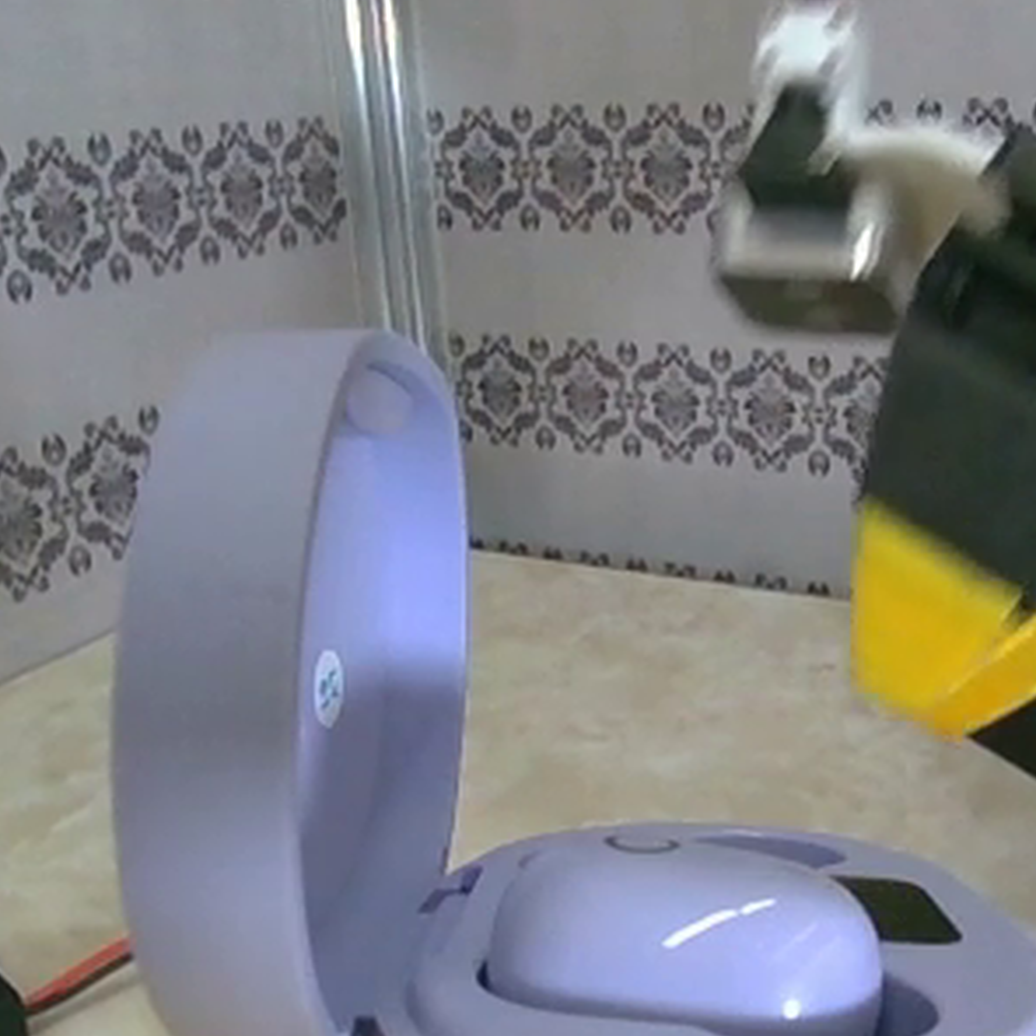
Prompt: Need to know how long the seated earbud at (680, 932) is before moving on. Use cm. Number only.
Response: 2.3

